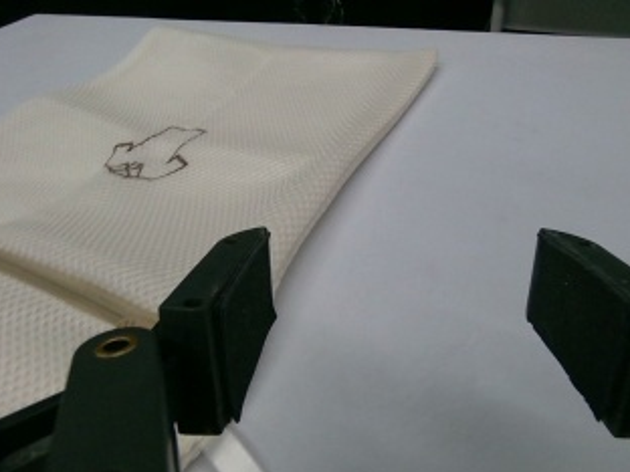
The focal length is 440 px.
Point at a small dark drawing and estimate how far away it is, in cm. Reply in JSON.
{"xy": [152, 154], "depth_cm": 30.2}
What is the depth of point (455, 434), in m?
0.159
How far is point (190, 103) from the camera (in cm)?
35.0
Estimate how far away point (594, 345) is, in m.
0.080
